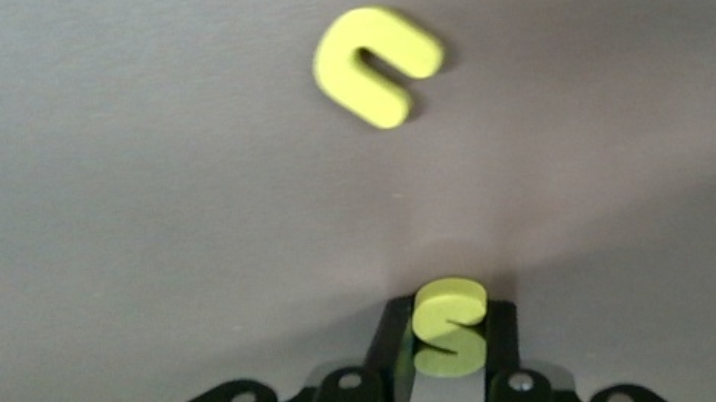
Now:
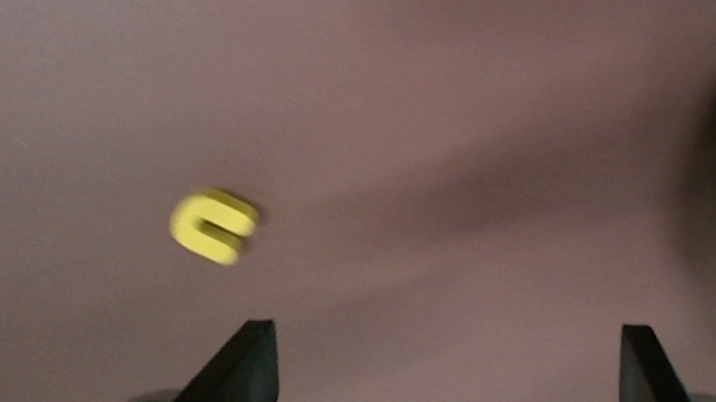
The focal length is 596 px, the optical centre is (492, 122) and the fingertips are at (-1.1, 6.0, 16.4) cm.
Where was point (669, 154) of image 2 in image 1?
out of view
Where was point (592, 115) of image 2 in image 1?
out of view
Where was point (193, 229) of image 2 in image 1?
[349, 67]
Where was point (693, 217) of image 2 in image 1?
out of view
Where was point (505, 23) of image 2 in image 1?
out of view
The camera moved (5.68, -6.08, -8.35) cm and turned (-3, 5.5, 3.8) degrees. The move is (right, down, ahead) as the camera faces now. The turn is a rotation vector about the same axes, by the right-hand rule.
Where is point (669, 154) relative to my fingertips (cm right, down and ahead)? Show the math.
In image 1: out of view, so can't triangulate
Estimated depth ≈ 22.9 cm
Right of the camera = (x - centre x) × depth / focal length = (669 - 492) × 22.9 / 596 = 6.8 cm
Down from the camera = (y - centre y) × depth / focal length = (154 - 122) × 22.9 / 596 = 1.2 cm
Offset = (right, down, depth) - fingertips = (6.8, 1.2, 22.9) - (-1.1, 6.0, 16.4) = (7.9, -4.8, 6.5) cm
If I closed now, would that point be between the fingertips? no
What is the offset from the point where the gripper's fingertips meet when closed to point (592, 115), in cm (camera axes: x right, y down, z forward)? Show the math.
In image 1: out of view, so can't triangulate
Estimated depth ≈ 22.1 cm
Right of the camera = (x - centre x) × depth / focal length = (592 - 492) × 22.1 / 596 = 3.7 cm
Down from the camera = (y - centre y) × depth / focal length = (115 - 122) × 22.1 / 596 = -0.3 cm
Offset = (right, down, depth) - fingertips = (3.7, -0.3, 22.1) - (-1.1, 6.0, 16.4) = (4.8, -6.3, 5.7) cm
If I closed now, would that point be between the fingertips? no
